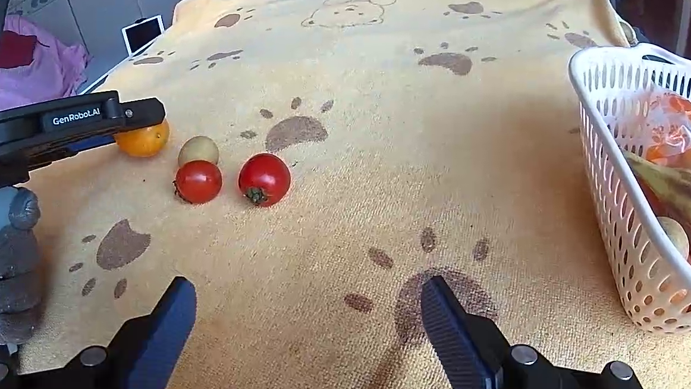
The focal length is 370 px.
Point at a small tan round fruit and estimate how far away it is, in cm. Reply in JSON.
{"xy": [198, 148], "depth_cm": 23.3}
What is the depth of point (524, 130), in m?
0.207
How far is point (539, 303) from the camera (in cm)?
13.1
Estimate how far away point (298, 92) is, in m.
0.290
